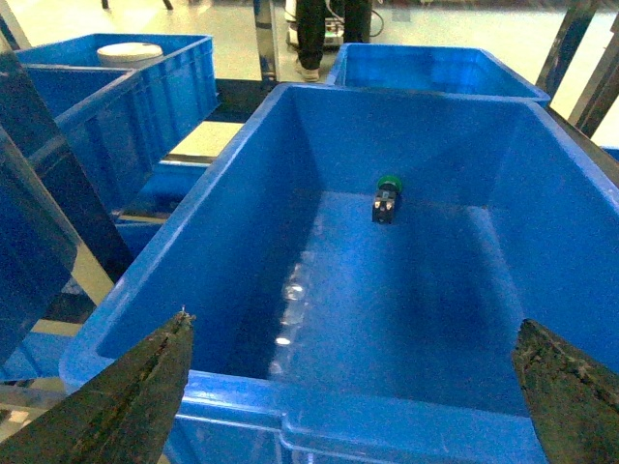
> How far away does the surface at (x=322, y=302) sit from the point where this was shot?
0.463 m.
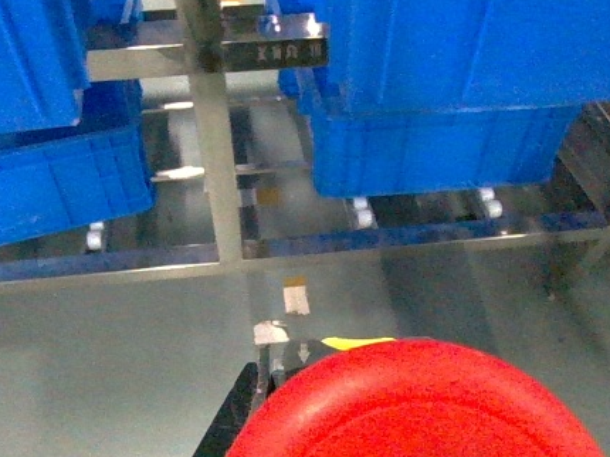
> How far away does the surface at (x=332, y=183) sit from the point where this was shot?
0.943 m.
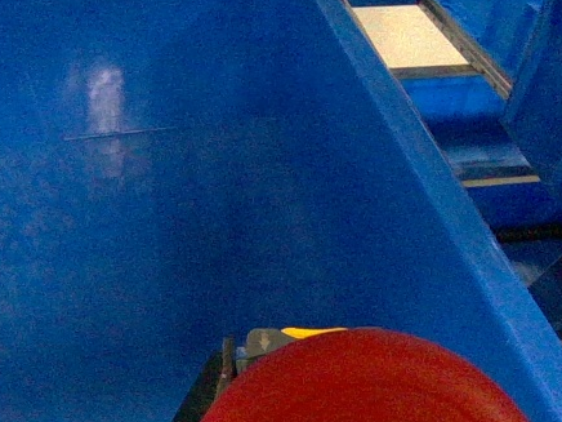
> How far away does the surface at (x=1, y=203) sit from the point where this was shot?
0.459 m.
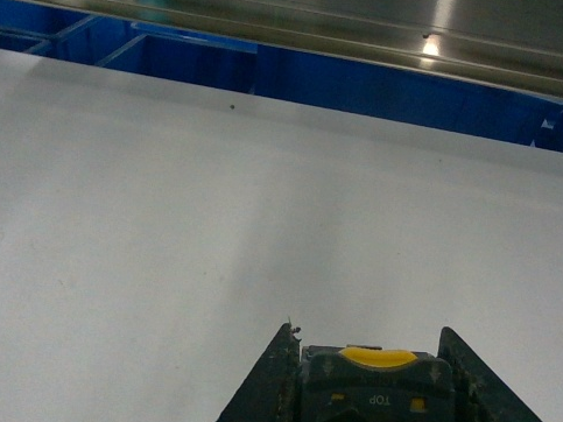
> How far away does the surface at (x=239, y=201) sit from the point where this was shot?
0.383 m.
